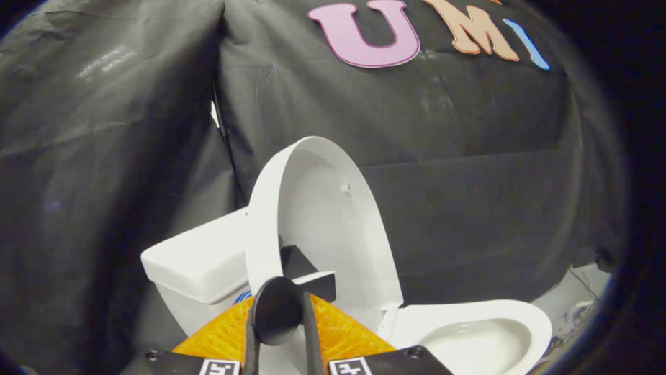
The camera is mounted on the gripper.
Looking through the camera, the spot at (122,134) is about 0.29 m away.
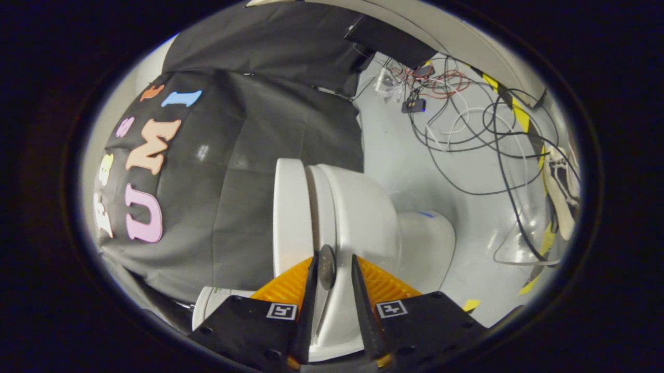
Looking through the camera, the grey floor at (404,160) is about 0.56 m away.
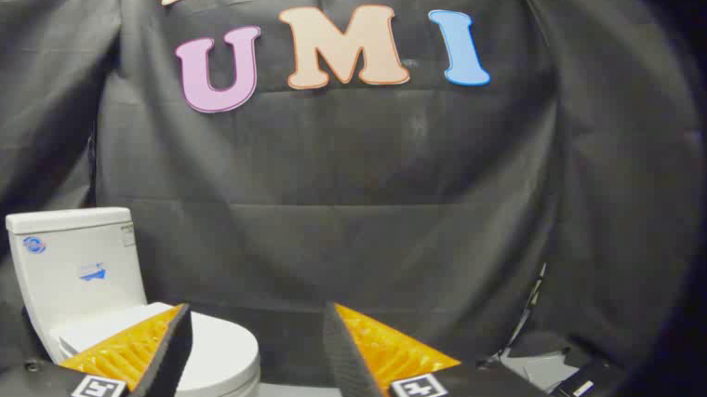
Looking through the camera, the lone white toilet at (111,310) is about 0.52 m away.
